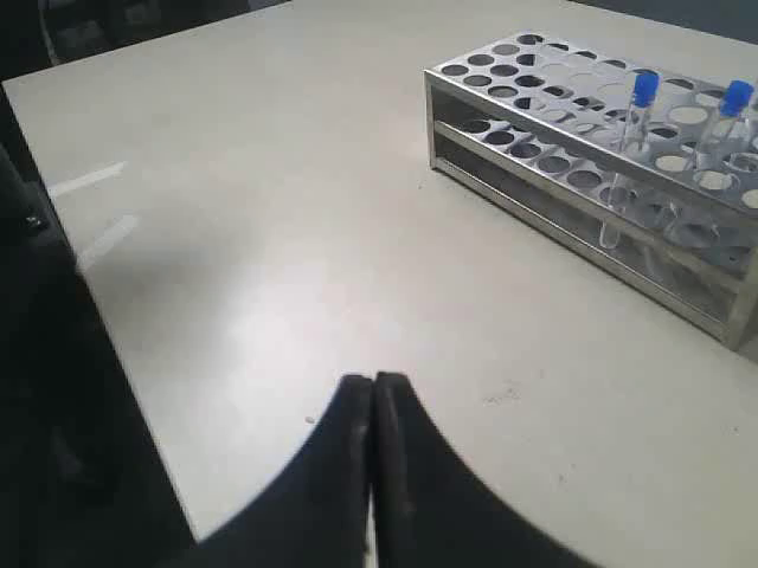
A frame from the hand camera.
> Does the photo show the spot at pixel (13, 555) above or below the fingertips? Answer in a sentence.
In the photo, the spot at pixel (13, 555) is below the fingertips.
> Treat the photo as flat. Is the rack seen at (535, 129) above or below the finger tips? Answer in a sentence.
The rack seen at (535, 129) appears above the finger tips in the photo.
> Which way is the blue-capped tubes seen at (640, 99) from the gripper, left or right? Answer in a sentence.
To bring the tool in line with the blue-capped tubes seen at (640, 99), nudge it right.
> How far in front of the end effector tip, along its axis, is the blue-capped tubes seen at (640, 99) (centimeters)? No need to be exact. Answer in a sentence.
Projected onto the approach axis, the distance from the fingertips to the blue-capped tubes seen at (640, 99) comes to 23 cm.
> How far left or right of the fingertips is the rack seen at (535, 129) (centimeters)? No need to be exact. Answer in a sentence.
The off-center distance of the rack seen at (535, 129) from the gripper centerline is 11 cm to the right.
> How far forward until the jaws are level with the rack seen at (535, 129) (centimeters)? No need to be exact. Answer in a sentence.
Along the gripper's pointing direction, the rack seen at (535, 129) lies ahead of the fingertips by 28 cm.
